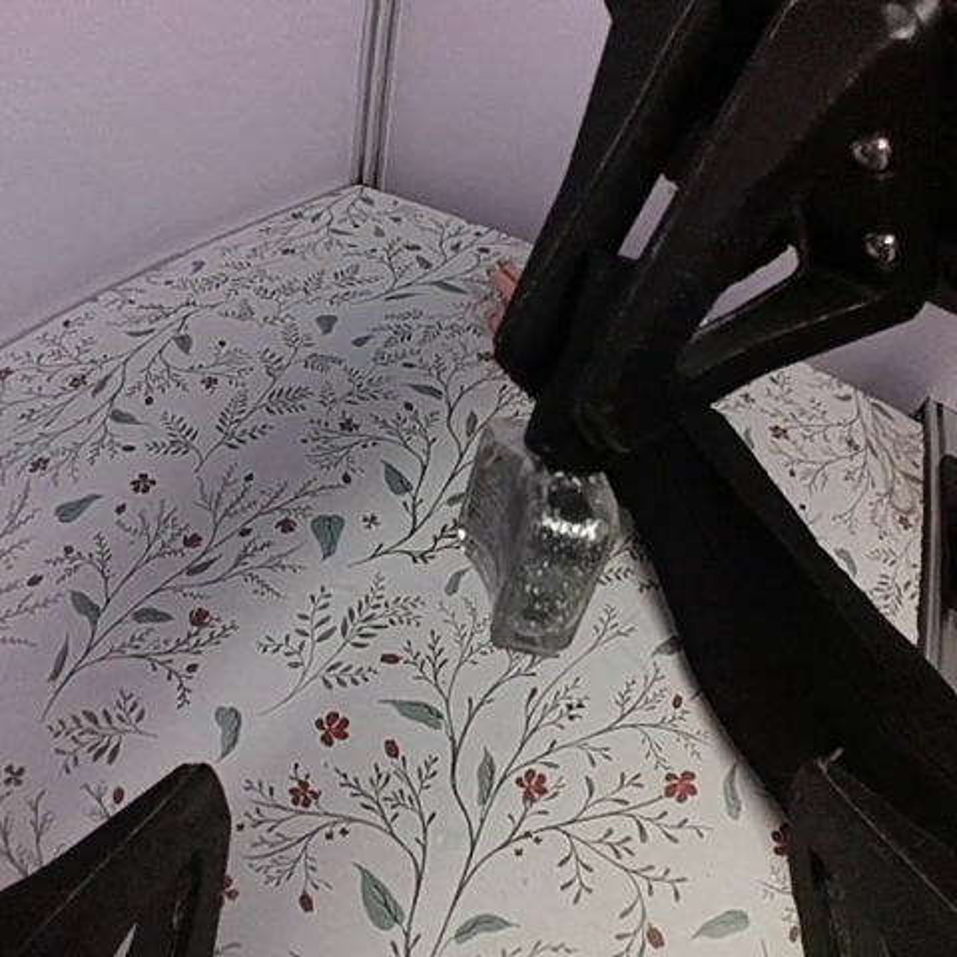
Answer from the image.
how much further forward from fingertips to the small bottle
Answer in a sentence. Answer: The approach depth from the fingertips to the small bottle is about 0.028 m.
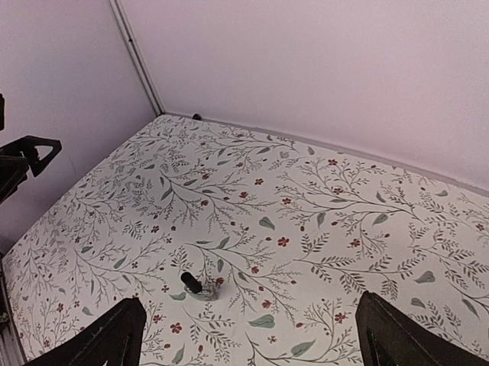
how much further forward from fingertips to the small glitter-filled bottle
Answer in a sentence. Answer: The approach depth from the fingertips to the small glitter-filled bottle is about 0.182 m.
